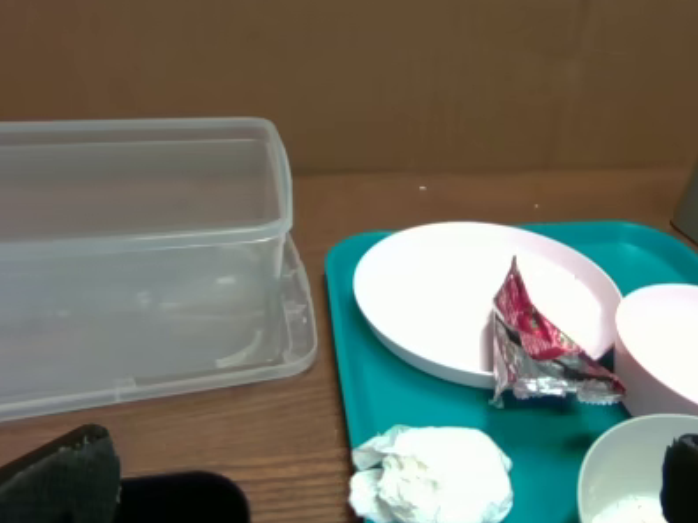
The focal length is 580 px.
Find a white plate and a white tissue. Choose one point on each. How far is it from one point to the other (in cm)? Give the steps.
White plate: pixel (432, 270), depth ~ 45.1 cm
White tissue: pixel (436, 490), depth ~ 24.5 cm
Offset in the image plane ~ 9.0 cm
Depth offset = 45.1 - 24.5 = 20.6 cm
Distance = sqrt(offset in the image plane**2 + depth offset**2) = sqrt(9.0**2 + 20.6**2) = 22.5 cm
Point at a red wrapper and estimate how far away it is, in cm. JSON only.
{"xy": [542, 365], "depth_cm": 29.7}
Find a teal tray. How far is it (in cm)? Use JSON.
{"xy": [393, 395], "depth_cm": 33.7}
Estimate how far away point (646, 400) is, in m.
0.305
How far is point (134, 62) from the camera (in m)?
0.530
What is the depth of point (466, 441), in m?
0.267
